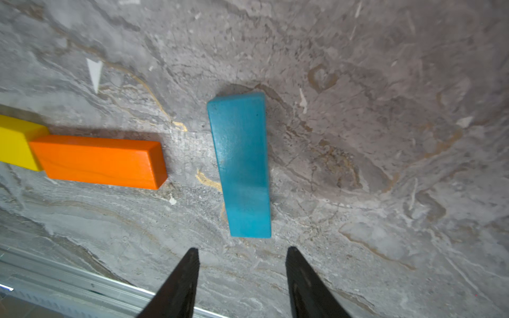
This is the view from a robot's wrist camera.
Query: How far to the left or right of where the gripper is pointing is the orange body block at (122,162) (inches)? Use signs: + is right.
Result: -3.2
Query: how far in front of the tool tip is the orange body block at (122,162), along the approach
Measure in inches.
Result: 1.6
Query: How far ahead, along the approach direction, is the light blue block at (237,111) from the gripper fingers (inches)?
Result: 1.1
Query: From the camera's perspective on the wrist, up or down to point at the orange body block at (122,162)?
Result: up
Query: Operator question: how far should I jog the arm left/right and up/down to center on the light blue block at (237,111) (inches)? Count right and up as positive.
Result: (-0.2, +2.6)
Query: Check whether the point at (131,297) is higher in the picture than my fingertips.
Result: no
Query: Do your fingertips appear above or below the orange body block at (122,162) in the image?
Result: below
